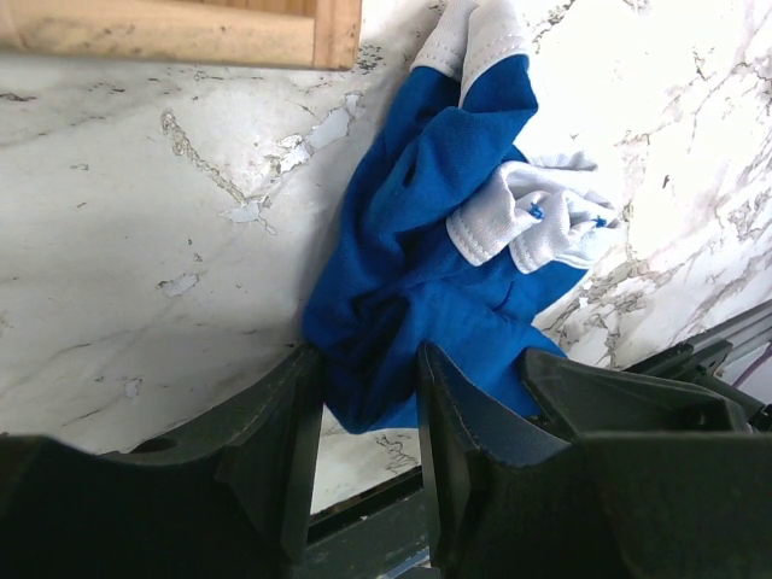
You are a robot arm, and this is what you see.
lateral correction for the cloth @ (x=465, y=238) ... right
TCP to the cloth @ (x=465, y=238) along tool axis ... 8mm
